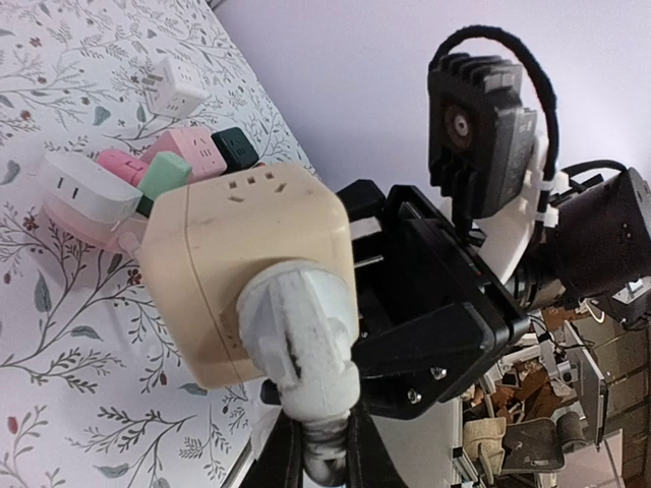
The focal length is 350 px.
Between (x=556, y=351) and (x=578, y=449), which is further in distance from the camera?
(x=578, y=449)

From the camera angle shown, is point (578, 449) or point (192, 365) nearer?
point (192, 365)

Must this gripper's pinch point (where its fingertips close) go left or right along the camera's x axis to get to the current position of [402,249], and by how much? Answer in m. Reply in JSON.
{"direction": "right", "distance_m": 0.036}

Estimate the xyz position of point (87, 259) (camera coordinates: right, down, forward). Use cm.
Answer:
(-19.2, 1.7, 24.0)

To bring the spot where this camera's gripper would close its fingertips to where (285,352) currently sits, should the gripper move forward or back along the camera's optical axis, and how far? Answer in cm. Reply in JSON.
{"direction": "back", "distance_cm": 2.3}

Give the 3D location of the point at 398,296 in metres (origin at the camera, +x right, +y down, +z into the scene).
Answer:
(0.034, 0.026, 0.154)

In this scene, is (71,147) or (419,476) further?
(419,476)

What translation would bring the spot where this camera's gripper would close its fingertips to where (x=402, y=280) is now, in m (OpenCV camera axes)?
(0.036, -0.034, 0.060)

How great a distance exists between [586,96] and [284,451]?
32.20 inches

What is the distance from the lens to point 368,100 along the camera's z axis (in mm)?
701

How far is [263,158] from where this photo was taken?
563 mm

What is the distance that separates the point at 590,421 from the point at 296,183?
0.85 meters

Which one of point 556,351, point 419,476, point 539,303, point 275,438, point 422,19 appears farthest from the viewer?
point 556,351

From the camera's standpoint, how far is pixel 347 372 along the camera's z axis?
0.237 ft

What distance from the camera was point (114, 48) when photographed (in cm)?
35.1

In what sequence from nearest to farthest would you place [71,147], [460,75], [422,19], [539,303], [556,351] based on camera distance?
[460,75]
[539,303]
[71,147]
[422,19]
[556,351]

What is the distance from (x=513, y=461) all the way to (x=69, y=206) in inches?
83.23

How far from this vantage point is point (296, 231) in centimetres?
8.7

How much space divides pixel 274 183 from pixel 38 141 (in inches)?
10.87

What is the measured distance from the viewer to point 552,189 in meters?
0.10

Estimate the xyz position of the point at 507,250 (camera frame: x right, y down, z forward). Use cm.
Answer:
(7.7, 0.5, 13.0)

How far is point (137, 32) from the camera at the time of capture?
1.320 ft

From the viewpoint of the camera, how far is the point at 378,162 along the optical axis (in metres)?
0.74

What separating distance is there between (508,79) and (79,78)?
401mm

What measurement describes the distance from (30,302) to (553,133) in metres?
0.31

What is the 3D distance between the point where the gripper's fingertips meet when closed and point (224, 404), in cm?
24.2

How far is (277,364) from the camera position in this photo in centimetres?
7.0
